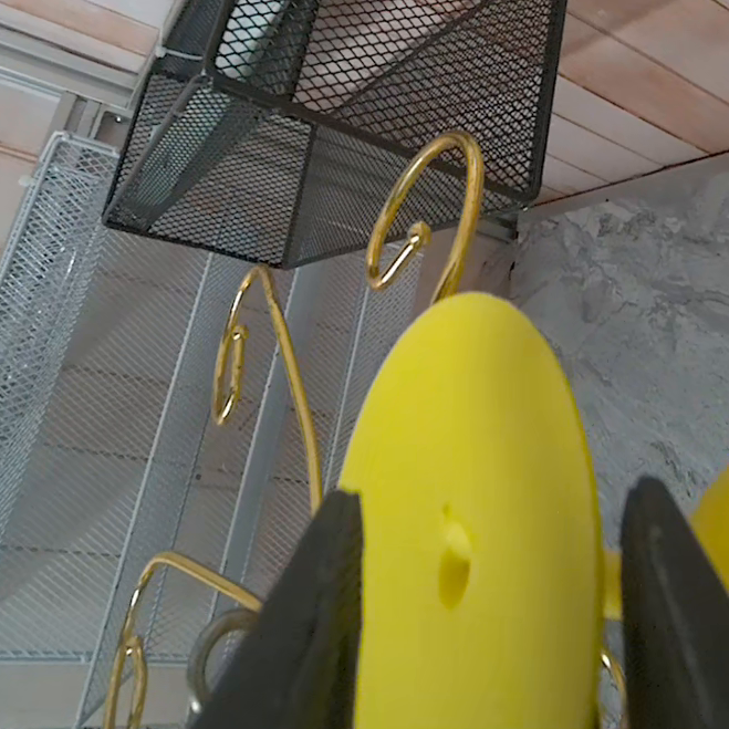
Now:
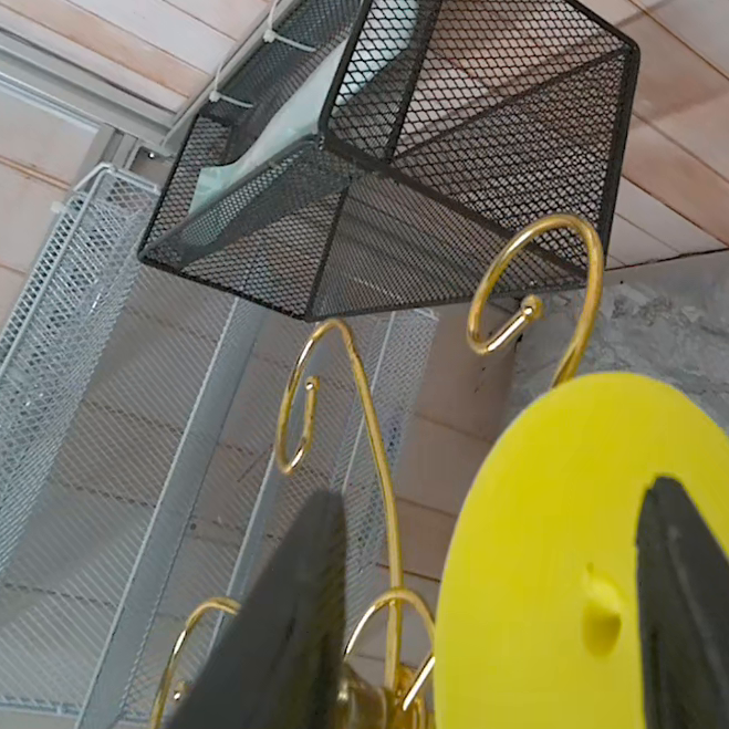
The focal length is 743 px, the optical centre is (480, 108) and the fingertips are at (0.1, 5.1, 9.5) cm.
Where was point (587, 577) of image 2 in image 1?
[444, 521]
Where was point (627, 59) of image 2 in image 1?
out of view
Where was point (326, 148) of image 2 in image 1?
[216, 89]
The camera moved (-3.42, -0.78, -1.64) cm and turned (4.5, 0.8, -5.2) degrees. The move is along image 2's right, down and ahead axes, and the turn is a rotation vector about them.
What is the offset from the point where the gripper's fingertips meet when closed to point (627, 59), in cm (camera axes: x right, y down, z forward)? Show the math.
Same point in image 1: out of view, so can't triangulate
Depth ≈ 34.2 cm
Right of the camera ≈ 6.8 cm
Down from the camera ≈ -2.1 cm
Offset = (right, down, depth) − fingertips = (6.8, -2.1, 34.2) − (0.1, 5.1, 9.5) = (6.7, -7.2, 24.7) cm
Would the fingertips close on that exact spot? no
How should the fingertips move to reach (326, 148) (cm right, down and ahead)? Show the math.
Same point in image 1: (216, 89)
Lens distortion: small
Without the rotation = (216, 89) rotated by (-4.5, -0.8, 5.2) degrees = (204, 123)
Shift in x = 204 − 326 = -122 px
Pixels from centre = 204 − 480 = -276 px
Depth = (focal length × move right − pixels from centre × move ahead) / shift = (743 × (-3.42) − (-276) × (-1.64)) / (-122) = (-2541.06 − 452.64) / (-122) = -2993.7 / (-122) = 24.5 cm
Right of the camera = (x − centre x) × depth / focal length = (326 − 480) × 24.5 / 743 = -5.1 cm
Down from the camera = (y − centre y) × depth / focal length = (148 − 108) × 24.5 / 743 = 1.3 cm
Offset = (right, down, depth) − fingertips = (-5.1, 1.3, 24.5) − (0.1, 5.1, 9.5) = (-5.2, -3.8, 15.0) cm
Would the fingertips close on that exact spot? no
